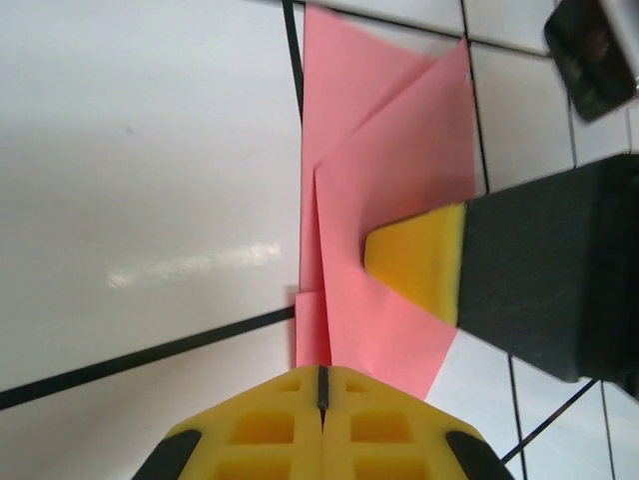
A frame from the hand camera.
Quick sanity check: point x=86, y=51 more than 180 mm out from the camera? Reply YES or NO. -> NO
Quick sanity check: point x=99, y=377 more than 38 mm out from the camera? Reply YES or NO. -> YES
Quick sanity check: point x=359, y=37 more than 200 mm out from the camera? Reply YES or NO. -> NO
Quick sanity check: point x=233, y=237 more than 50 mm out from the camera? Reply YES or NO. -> YES
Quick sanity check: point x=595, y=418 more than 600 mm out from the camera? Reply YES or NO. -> NO
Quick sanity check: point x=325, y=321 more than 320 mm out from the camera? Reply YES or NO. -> NO
